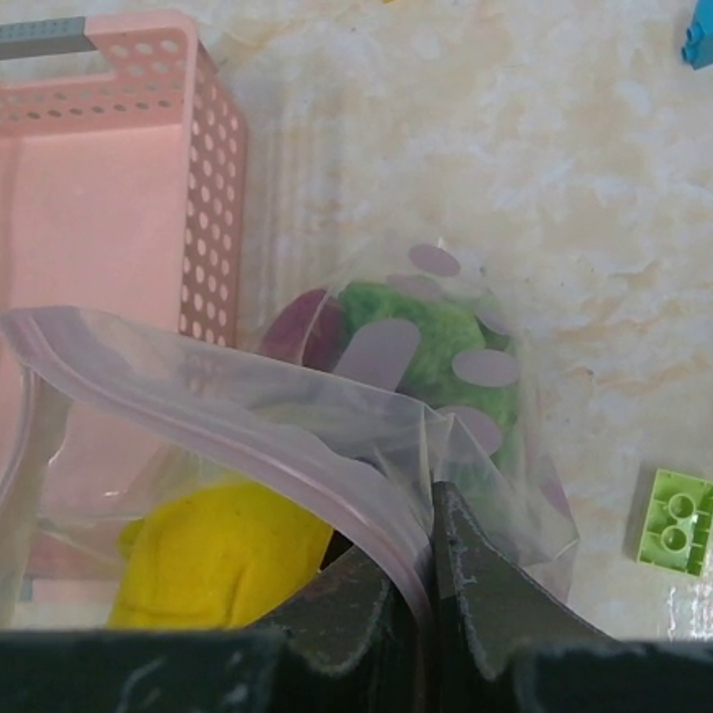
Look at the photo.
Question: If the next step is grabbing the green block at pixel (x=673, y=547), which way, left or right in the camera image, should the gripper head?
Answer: right

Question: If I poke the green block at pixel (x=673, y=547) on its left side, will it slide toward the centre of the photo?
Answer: no

